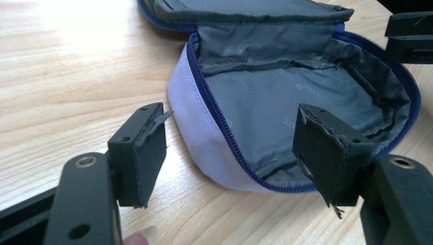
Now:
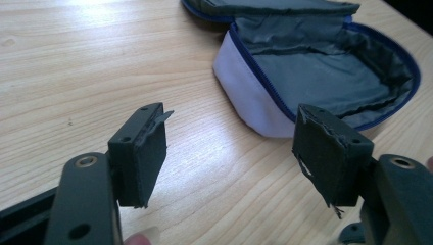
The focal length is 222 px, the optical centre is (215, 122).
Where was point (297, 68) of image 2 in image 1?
[276, 88]
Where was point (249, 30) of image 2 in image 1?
[217, 41]
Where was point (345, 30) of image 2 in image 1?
[336, 40]
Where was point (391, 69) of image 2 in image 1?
[386, 89]
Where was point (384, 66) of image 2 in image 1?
[378, 84]
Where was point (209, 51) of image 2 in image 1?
[167, 67]
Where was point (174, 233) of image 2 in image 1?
out of view
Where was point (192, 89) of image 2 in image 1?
hidden
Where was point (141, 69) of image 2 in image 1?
[68, 95]
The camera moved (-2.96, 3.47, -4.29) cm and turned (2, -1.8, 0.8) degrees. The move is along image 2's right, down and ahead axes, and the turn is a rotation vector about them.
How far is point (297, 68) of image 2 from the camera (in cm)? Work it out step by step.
Match in image 1: (276, 88)
Lens distortion: small
With the camera's turn undone = (276, 88) rotated by (-2, 1.8, -0.8) degrees = (283, 95)
Disparity in y = 95 - 68 = 27 px
Pixels from centre = 95 - 122 = -27 px
Depth = (focal length * move down - pixels from centre * move ahead) / disparity = (222 * 3.47 - (-27) * (-4.29)) / 27 = (770.34 - 115.83) / 27 = 654.51 / 27 = 24.2 cm
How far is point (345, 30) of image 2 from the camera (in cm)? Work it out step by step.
Match in image 1: (336, 40)
Lens distortion: small
With the camera's turn undone = (336, 40) rotated by (-2, 1.8, -0.8) degrees = (343, 46)
Disparity in y = 46 - 30 = 16 px
Pixels from centre = 46 - 122 = -76 px
Depth = (focal length * move down - pixels from centre * move ahead) / disparity = (222 * 3.47 - (-76) * (-4.29)) / 16 = (770.34 - 326.04) / 16 = 444.3 / 16 = 27.8 cm
